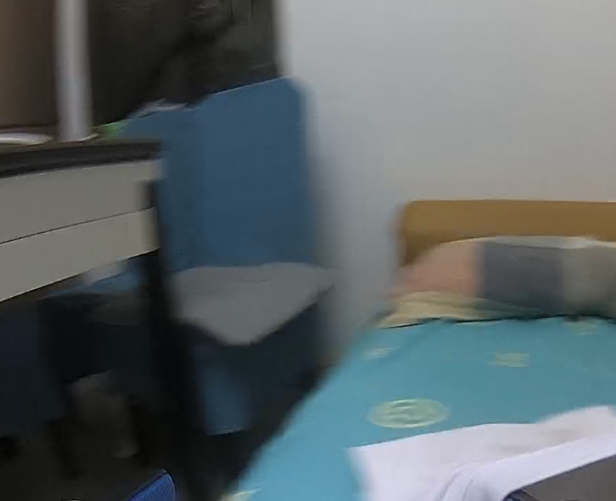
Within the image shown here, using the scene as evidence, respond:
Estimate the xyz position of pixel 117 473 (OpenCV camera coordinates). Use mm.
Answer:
(-474, 527, 1134)

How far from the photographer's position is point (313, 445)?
1.665 feet

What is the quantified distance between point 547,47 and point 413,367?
3.187ft

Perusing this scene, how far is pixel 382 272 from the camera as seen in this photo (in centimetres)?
143.1

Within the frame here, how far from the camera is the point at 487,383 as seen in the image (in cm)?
60.5

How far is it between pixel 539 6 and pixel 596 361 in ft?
3.21

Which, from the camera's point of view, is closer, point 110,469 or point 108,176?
point 108,176

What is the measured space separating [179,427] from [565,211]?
98.7cm

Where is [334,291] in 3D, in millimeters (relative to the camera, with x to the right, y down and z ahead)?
(75, 118, 1498)

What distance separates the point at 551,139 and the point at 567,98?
0.12 m

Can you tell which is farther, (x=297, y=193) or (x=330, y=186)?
(x=330, y=186)

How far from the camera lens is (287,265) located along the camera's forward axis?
1257 mm

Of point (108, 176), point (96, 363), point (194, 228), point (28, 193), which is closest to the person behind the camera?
point (28, 193)

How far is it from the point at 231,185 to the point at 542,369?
37.71 inches

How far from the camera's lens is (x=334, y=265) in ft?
4.88

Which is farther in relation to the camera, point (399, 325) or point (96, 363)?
point (96, 363)

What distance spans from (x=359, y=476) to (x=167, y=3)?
178.5 cm

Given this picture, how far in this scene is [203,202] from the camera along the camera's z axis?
1.43m

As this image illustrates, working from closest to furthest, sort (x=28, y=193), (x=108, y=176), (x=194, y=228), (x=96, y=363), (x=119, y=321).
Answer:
(x=28, y=193)
(x=108, y=176)
(x=119, y=321)
(x=96, y=363)
(x=194, y=228)

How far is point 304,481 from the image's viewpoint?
44.2 centimetres

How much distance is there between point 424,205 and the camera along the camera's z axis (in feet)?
4.17

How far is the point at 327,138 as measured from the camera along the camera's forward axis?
145.3cm

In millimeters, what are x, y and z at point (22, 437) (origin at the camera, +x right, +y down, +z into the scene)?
(-869, 519, 1325)
